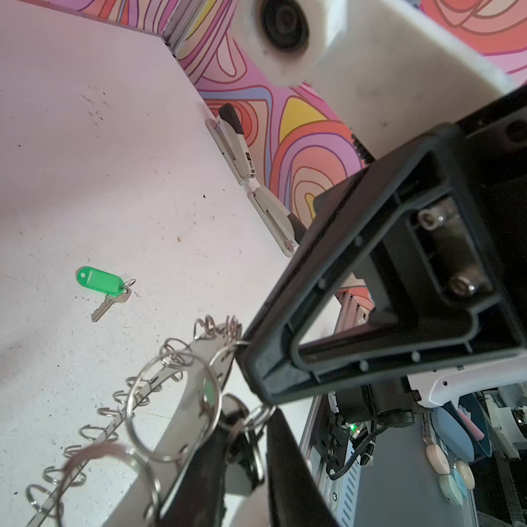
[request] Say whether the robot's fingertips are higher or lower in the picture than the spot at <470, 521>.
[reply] Higher
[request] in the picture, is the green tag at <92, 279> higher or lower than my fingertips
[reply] Higher
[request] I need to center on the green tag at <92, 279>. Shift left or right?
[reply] Left
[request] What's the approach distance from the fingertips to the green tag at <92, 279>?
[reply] 21.0 centimeters
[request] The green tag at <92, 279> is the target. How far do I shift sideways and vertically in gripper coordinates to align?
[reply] Left by 16.3 centimeters / down by 7.2 centimeters
